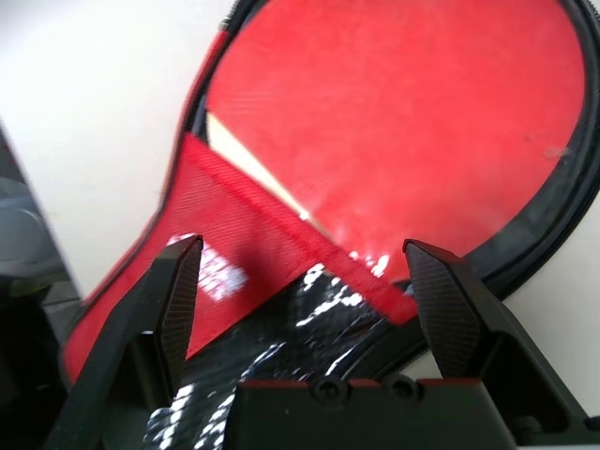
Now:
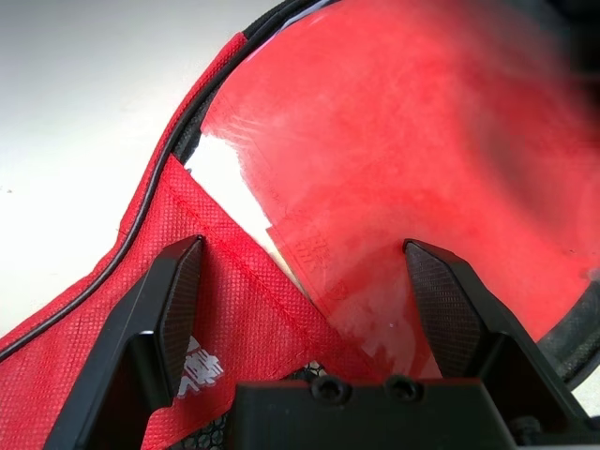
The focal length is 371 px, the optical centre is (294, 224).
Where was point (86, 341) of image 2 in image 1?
hidden
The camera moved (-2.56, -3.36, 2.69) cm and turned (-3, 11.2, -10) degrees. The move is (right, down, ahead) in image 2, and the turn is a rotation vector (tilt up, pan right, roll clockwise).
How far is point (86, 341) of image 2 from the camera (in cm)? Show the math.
Match in image 1: hidden, so can't triangulate
Estimated depth: about 10.7 cm
